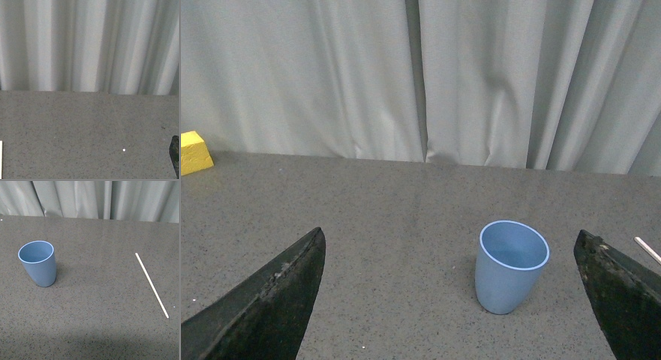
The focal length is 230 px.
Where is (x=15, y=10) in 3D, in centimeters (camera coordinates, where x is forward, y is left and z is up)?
(59.0, 19.8, 21.3)

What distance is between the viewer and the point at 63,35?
0.646 m

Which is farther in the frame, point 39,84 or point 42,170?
point 39,84

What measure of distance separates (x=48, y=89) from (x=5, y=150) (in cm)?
27.9

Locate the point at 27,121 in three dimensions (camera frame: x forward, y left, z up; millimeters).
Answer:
(548, 154, -79)

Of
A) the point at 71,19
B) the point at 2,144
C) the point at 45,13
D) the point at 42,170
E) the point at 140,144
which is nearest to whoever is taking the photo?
the point at 42,170

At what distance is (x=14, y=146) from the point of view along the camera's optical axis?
0.471 metres

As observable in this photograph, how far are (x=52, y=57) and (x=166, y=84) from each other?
1.150 feet

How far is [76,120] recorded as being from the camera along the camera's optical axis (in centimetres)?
57.4

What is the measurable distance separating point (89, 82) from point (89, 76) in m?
0.020

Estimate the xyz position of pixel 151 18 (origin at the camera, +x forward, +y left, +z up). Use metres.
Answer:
(0.612, -0.155, 0.181)

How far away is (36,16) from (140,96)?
38.0 cm

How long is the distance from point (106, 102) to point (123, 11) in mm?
255

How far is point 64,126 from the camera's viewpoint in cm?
54.9

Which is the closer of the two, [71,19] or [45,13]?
[45,13]

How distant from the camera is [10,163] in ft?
1.416

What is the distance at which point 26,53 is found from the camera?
2.220ft

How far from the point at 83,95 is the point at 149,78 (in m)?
0.222

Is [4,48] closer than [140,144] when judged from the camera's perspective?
No

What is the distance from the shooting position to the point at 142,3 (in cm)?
59.4

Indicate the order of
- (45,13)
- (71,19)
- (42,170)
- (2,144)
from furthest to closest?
(71,19) > (45,13) > (2,144) > (42,170)

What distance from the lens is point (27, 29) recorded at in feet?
2.087

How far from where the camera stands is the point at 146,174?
455 millimetres
